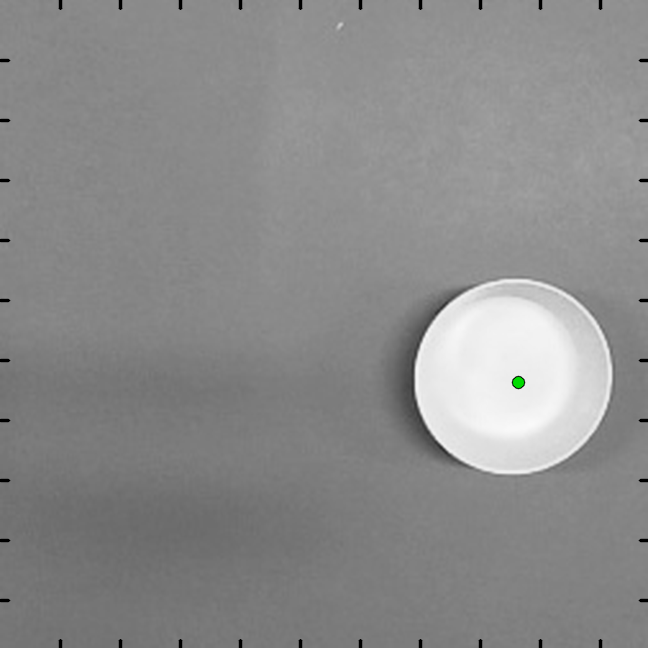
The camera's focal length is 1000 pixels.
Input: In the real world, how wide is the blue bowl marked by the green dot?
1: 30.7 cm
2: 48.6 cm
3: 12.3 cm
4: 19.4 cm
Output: 3
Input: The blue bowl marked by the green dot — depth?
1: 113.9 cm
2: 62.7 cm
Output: 2
